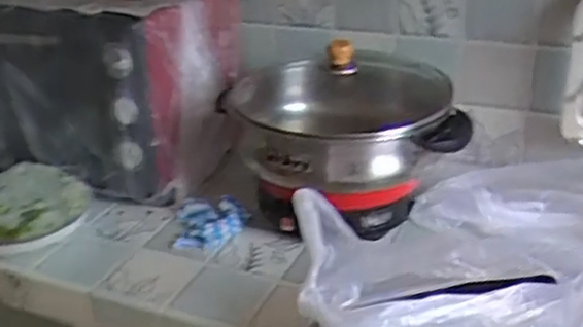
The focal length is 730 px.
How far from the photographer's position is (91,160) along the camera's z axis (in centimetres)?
104.6

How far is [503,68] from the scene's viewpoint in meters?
1.123

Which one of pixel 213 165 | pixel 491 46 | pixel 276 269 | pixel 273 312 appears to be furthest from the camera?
pixel 213 165

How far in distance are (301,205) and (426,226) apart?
0.370 metres

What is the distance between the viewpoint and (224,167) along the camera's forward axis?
48.33 inches

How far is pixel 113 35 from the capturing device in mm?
945

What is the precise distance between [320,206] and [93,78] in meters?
0.439

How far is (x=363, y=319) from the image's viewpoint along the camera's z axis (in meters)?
0.711

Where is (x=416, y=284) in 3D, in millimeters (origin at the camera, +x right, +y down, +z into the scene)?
(131, 127, 779)

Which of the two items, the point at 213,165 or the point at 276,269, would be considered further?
the point at 213,165

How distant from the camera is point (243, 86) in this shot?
3.650 feet

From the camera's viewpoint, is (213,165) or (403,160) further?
(213,165)

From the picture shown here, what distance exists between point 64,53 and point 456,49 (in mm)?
617

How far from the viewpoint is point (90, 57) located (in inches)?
38.53

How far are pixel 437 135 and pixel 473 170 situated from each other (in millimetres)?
272

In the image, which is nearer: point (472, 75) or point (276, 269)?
point (276, 269)

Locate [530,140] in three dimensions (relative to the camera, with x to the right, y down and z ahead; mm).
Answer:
(368, -36, 1141)

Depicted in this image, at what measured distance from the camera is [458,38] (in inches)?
47.40

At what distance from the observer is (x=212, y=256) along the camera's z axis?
37.36 inches

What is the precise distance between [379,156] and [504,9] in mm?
344

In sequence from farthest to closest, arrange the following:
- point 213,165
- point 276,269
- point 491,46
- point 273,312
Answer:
point 213,165 → point 491,46 → point 276,269 → point 273,312

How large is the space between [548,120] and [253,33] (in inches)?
19.90

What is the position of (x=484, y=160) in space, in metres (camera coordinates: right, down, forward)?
(0.310, -0.005, 1.188)
